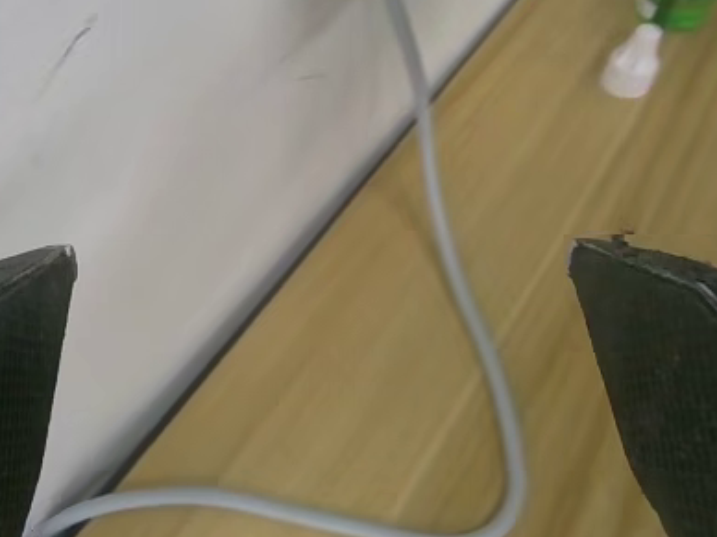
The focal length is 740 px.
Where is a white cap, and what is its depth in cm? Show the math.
Pixel: (631, 71)
Edge pixels: (618, 96), (653, 26)
Span in pixels = sqrt((653 - 618)**2 + (96 - 26)**2) = 78 px
Real span ~ 4.1 cm
Distance from the camera = focal length * real span / span in pixels = 740 * 4.1 / 78 = 38.9 cm
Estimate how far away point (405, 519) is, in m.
0.29
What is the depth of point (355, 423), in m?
0.32
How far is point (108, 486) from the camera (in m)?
0.32
